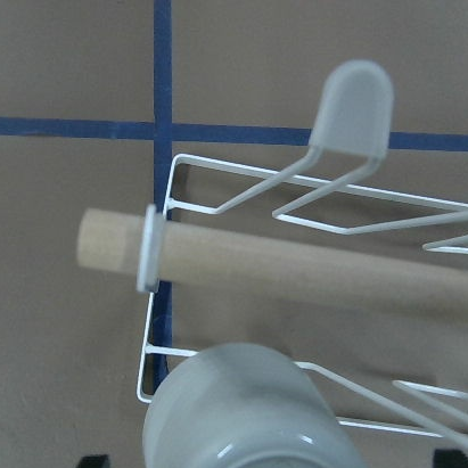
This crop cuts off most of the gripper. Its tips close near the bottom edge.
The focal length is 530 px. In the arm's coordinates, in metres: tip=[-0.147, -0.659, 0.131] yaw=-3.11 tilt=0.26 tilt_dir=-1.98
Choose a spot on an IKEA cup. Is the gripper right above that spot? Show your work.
IKEA cup: at (254, 462)
Spot straight below the gripper: (267, 463)
Gap right in the image ≈ -0.009 m
Gap up in the image ≈ 0.007 m
Image right, in the arm's axes = (cos(yaw), sin(yaw)) = (cos(-3.11), sin(-3.11)) = (-1.000, -0.032)
Image up, in the arm's axes = (-sin(yaw), cos(yaw)) = (0.032, -1.000)
Move = gap right · image right + gap up · image up = -0.009 · (-1.000, -0.032) + 0.007 · (0.032, -1.000) = (0.009, -0.007) m
Goal = tip + move = (-0.147, -0.659) + (0.009, -0.007) = (-0.138, -0.666) m
Distance to move = √(0.009² + (-0.007)²) = 0.011 m
Lined up (within 0.02 m)? 0.011 < 0.02, so yes
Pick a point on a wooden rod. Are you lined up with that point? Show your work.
Wooden rod: at (342, 273)
Spot straight below the gripper: (267, 463)
Gap right in the image ≈ 0.010 m
Gap up in the image ≈ 0.052 m
Image right, in the arm's axes = (cos(yaw), sin(yaw)) = (cos(-3.11), sin(-3.11)) = (-1.000, -0.032)
Image up, in the arm's axes = (-sin(yaw), cos(yaw)) = (0.032, -1.000)
Move = gap right · image right + gap up · image up = 0.010 · (-1.000, -0.032) + 0.052 · (0.032, -1.000) = (-0.008, -0.052) m
Goal = tip + move = (-0.147, -0.659) + (-0.008, -0.052) = (-0.155, -0.711) m
Distance to move = √((-0.008)² + (-0.052)²) = 0.053 m
Lined up (within 0.02 m)? 0.053 ≥ 0.02, so no
